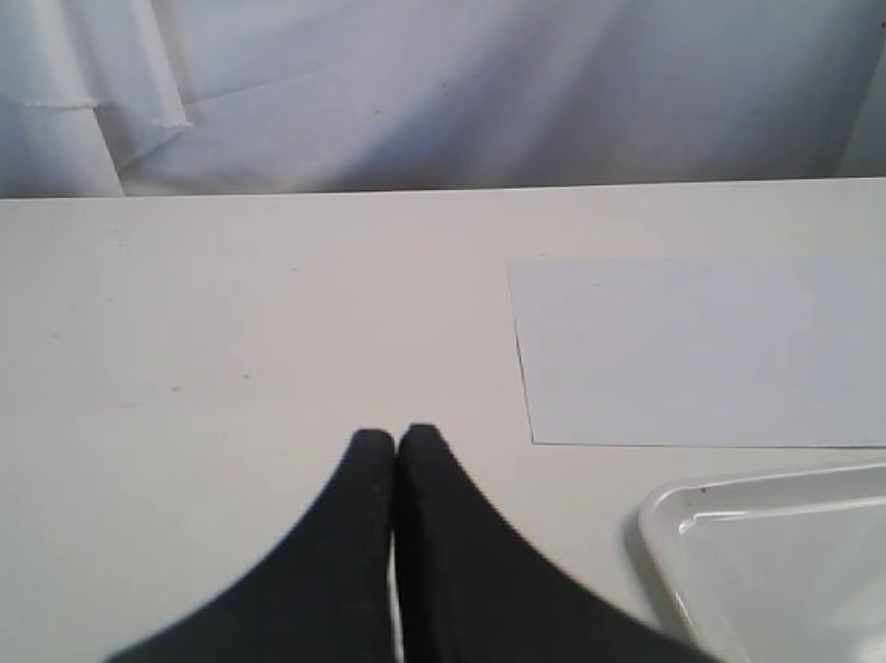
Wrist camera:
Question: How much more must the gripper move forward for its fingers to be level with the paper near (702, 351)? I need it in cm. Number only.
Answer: 34.9

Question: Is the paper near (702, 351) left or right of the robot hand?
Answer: right

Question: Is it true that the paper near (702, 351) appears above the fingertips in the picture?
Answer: yes

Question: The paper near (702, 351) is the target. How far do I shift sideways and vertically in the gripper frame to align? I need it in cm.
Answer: 19.9 right, 12.6 down

